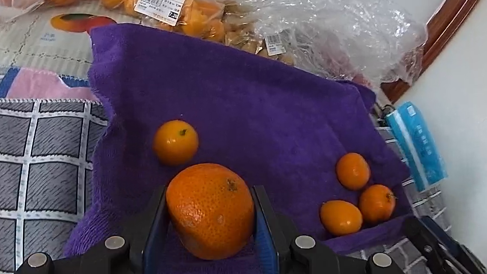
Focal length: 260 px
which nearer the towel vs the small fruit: the small fruit
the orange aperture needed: 33 millimeters
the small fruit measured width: 30 millimeters
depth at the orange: 94 millimeters
